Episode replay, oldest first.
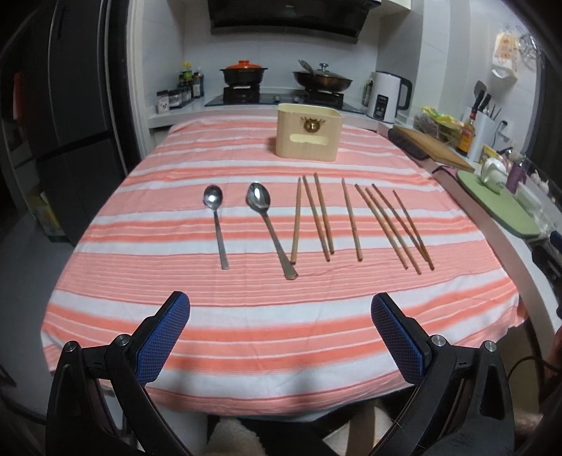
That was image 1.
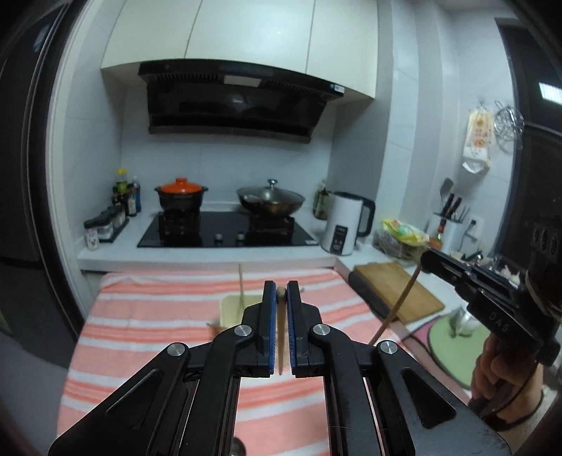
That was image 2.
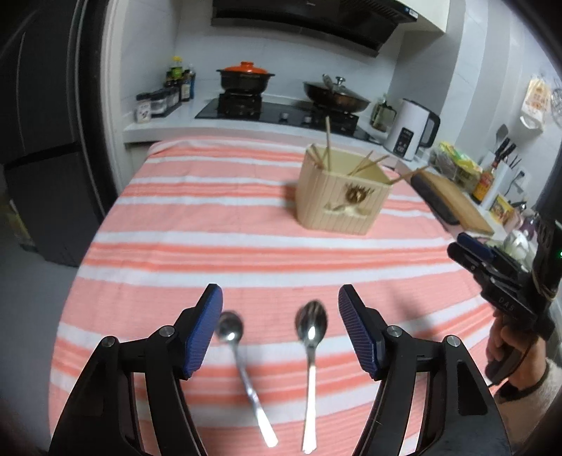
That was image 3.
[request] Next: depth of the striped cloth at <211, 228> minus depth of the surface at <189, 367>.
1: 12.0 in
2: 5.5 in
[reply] 1
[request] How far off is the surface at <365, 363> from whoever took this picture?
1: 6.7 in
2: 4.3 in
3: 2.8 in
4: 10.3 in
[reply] 3
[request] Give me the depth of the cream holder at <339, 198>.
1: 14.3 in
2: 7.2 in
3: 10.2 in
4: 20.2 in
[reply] 1
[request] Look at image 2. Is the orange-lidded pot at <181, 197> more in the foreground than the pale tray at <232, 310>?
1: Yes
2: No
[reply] 2
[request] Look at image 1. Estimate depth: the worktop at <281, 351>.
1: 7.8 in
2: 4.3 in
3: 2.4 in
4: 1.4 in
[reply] 1
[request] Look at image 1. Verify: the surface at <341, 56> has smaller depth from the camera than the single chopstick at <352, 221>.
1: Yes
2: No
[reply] 2
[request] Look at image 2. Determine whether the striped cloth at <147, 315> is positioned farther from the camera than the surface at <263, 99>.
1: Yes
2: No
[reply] 2
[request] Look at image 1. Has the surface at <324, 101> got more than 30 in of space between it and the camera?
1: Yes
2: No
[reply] 1
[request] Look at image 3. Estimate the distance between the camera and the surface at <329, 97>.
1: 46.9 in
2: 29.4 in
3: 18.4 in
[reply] 2
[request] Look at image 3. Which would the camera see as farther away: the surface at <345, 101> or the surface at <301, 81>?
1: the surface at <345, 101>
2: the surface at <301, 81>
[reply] 2
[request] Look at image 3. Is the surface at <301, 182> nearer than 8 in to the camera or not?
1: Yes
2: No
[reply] 2
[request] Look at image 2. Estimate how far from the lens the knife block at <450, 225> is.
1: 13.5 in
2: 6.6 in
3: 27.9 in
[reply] 3
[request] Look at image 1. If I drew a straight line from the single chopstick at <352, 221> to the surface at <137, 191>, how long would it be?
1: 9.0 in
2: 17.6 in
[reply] 2
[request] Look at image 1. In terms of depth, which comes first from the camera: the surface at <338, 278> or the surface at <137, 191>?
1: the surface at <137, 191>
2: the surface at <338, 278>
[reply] 2
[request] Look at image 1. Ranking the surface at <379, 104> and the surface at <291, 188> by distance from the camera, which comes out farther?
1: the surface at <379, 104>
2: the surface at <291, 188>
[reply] 1
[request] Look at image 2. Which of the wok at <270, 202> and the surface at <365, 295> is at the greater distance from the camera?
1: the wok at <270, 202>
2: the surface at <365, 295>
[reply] 1
